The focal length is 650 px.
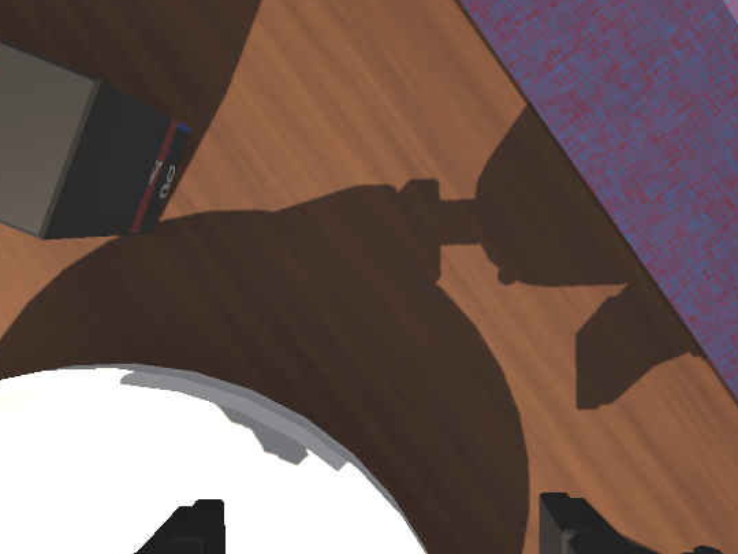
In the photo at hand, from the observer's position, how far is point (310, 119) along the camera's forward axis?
0.598ft

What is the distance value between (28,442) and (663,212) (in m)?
0.819

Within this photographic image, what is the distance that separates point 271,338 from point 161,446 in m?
0.042

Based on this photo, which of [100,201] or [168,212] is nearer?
[100,201]

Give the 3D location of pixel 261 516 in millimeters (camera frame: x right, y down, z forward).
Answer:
(-31, 68, 187)

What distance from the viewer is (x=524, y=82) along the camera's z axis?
81.5 centimetres

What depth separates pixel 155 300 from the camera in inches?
7.33

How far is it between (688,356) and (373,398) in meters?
0.092

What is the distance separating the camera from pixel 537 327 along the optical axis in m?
0.188

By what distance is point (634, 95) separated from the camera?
81.7 centimetres

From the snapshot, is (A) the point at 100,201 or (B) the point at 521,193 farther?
(B) the point at 521,193

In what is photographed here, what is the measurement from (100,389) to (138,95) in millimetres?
81

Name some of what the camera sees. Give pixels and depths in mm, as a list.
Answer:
- box [45,141]: 119 mm

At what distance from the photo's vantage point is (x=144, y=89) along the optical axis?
0.181 m

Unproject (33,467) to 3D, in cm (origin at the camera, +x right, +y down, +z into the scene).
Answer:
(-9.0, 5.1, 17.5)

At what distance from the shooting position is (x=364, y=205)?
0.184 meters

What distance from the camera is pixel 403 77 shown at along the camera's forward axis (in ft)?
0.596
